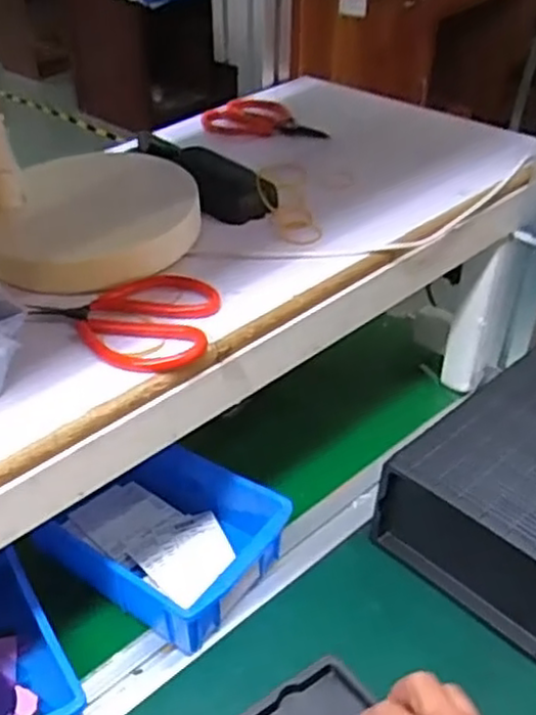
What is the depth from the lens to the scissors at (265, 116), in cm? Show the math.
Edges: (203, 127), (327, 133)
Actual size parallel to the image plane ≈ 11.9 cm
Size in the image = √((327 - 203)² + (133 - 127)²) = 124 px
Focal length ≈ 720 px
Depth = focal length · actual size / size in the image = 720 · 11.9 / 124 = 69.1 cm
